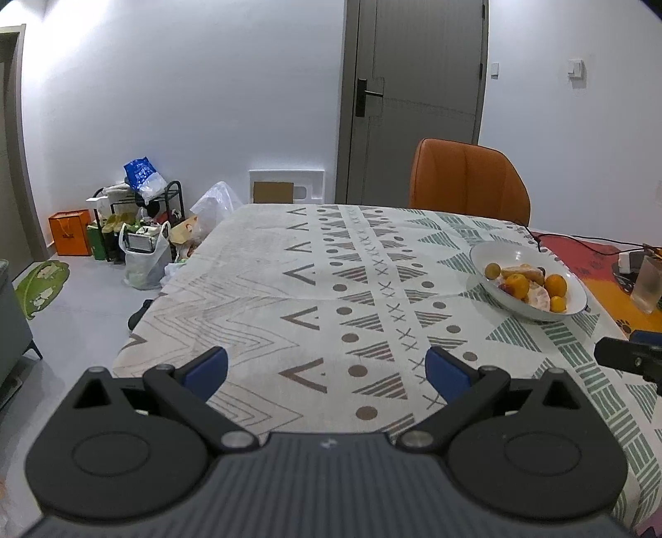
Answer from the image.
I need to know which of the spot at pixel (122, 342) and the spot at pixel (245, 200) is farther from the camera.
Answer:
the spot at pixel (245, 200)
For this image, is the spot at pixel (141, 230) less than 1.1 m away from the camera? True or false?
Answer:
false
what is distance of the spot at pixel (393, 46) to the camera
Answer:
1.4 m
